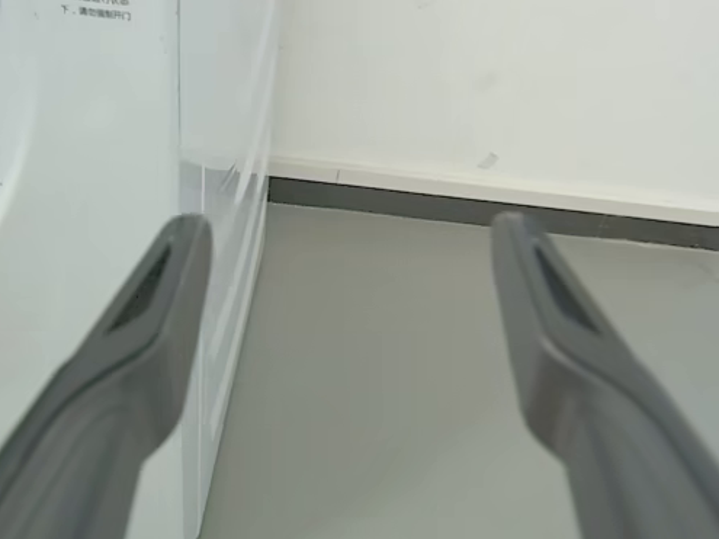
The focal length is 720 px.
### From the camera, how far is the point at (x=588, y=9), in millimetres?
892

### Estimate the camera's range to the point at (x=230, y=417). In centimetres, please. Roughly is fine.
75

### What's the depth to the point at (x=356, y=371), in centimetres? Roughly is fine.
82

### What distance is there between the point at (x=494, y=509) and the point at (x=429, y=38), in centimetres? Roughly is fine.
57

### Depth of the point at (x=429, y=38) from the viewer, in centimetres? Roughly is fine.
92

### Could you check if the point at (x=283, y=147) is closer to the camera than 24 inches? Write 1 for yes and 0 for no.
0

